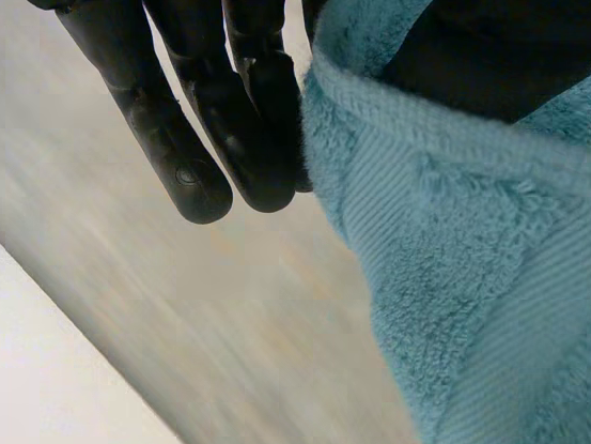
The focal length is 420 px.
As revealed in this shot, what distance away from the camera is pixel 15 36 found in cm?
65.4

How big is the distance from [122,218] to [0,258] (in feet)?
0.552

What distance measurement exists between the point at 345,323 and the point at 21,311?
41.6cm

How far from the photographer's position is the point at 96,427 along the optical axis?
19.41 inches

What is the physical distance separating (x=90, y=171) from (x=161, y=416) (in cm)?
35.1

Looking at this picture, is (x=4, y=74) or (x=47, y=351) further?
(x=4, y=74)

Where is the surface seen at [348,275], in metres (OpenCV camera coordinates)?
(0.068, 0.068, 0.532)

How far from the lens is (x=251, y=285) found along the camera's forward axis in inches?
21.83

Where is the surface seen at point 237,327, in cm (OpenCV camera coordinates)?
(-7.4, 13.7, 54.9)

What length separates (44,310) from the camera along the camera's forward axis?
0.561 meters

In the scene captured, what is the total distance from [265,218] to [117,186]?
222mm

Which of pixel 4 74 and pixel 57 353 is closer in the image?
pixel 57 353

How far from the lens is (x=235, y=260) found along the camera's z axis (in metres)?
0.563

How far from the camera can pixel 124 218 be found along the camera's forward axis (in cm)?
59.7

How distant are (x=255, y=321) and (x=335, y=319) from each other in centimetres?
10.3

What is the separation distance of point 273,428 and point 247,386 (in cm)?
5.9

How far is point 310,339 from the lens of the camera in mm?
529

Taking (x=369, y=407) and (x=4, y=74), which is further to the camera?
(x=4, y=74)

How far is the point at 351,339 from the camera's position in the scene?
519 millimetres

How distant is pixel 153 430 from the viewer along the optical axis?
0.504 meters

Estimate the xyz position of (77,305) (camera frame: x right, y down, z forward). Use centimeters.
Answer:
(-30.2, 11.6, 59.3)
